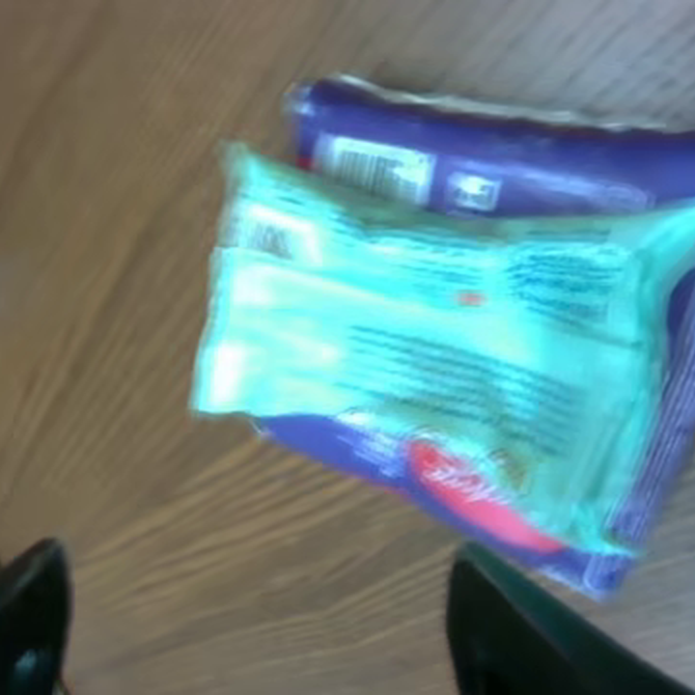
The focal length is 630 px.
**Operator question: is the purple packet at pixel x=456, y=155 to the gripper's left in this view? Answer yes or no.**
no

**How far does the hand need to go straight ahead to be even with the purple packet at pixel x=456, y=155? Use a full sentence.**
The approach depth from the fingertips to the purple packet at pixel x=456, y=155 is about 0.120 m.

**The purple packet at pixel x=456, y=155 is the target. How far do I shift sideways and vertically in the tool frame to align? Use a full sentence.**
Aligning the claw with the purple packet at pixel x=456, y=155 in the tool frame takes 0.059 m to the right and 0.045 m up.

